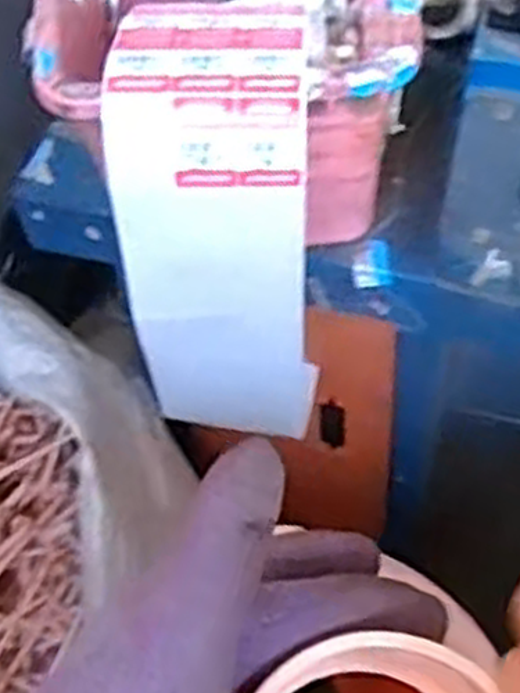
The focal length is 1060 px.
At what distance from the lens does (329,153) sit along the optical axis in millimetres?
512

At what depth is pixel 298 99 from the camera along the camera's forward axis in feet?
1.513

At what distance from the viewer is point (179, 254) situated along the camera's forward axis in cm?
51.2

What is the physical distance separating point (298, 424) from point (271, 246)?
0.191m

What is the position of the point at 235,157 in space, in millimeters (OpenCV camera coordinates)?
(-11, -85, 472)

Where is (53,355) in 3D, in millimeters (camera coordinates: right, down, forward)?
(-139, 6, 717)

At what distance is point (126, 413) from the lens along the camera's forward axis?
2.461ft

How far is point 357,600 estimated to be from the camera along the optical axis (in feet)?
0.822

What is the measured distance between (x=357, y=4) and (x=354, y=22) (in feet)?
0.033

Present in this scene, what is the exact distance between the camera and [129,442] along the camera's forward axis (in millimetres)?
751

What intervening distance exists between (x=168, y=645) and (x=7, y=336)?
54.1 cm

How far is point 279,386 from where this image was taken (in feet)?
2.072

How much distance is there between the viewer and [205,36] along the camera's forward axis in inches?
19.26

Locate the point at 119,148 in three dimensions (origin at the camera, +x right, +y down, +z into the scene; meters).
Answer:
(-0.062, -0.087, 0.470)

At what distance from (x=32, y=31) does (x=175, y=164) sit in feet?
0.298

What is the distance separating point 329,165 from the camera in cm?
51.9

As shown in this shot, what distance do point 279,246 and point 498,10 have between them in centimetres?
15.3
